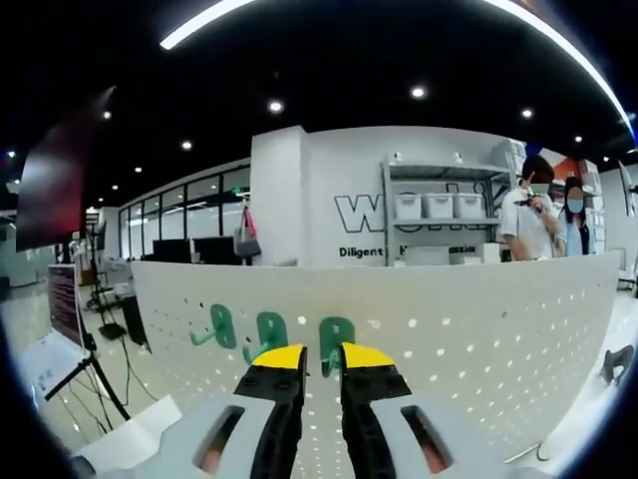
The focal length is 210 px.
depth at the spot at pixel [262, 186] - 2.49 meters
pegboard position in the image - [478, 319]
